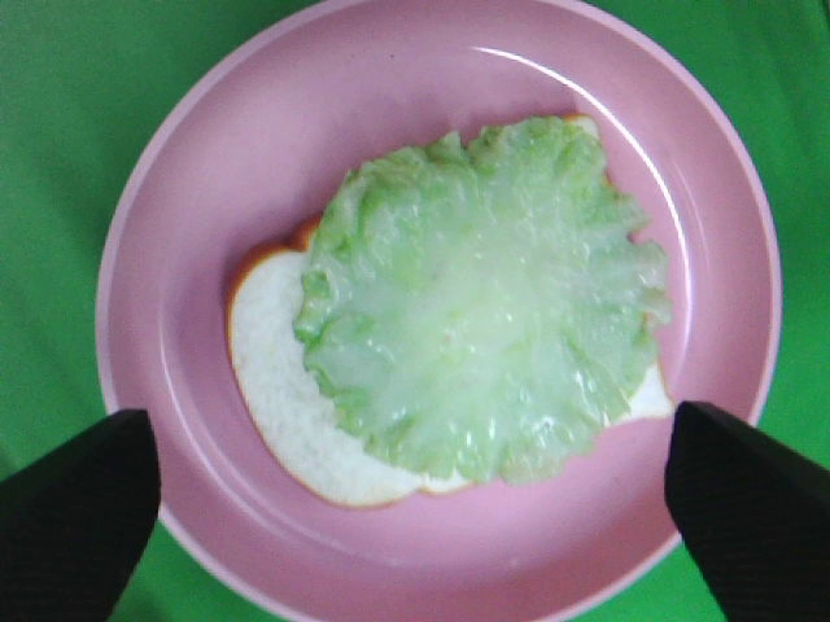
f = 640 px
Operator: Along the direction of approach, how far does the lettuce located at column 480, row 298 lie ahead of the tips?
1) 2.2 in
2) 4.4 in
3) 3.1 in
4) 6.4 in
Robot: 3
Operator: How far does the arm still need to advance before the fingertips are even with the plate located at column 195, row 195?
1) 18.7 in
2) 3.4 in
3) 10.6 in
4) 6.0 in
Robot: 2
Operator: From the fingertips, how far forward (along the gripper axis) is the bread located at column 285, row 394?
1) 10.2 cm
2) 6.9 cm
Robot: 2
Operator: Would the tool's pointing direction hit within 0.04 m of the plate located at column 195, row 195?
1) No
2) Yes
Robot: 1
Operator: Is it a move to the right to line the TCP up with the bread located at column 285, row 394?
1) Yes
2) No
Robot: 2
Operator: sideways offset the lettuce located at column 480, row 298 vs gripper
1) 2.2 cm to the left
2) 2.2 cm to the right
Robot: 2
